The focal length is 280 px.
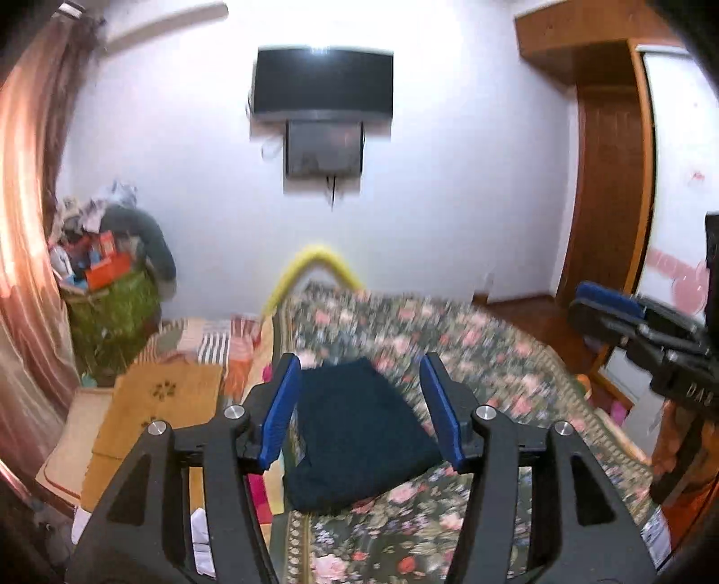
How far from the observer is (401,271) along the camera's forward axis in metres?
1.722

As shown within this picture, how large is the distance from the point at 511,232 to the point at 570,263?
0.793 meters

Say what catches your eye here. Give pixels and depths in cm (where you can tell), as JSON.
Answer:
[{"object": "floral bedspread", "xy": [494, 360], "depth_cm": 63.3}, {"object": "TV", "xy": [321, 86], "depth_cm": 110.3}, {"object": "wooden wardrobe", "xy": [607, 180]}, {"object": "wooden board", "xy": [153, 404], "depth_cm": 50.8}, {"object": "dark teal pants", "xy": [360, 431], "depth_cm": 42.8}, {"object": "patchwork blanket", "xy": [216, 342], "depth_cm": 84.5}]

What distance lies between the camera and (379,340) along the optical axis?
728 mm

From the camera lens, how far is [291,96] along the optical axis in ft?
3.593

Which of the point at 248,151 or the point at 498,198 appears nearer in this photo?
the point at 248,151

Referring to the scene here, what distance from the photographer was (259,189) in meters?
1.319

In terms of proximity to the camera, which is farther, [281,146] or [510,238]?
[510,238]

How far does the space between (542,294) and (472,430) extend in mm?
2725

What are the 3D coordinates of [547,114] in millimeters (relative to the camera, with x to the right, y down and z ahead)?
(1493, -1405, 1488)

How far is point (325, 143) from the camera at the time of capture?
124.0cm

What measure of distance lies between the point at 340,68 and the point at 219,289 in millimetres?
1402

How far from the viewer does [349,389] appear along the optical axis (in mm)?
524

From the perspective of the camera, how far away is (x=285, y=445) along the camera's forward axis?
0.466 m

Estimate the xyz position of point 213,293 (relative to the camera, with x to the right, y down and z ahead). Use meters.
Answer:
(-0.865, 0.018, 1.470)

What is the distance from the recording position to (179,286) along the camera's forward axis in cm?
139.5

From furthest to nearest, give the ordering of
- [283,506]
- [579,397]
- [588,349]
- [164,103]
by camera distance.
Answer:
[588,349] → [164,103] → [579,397] → [283,506]

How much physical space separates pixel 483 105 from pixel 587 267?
156.5cm
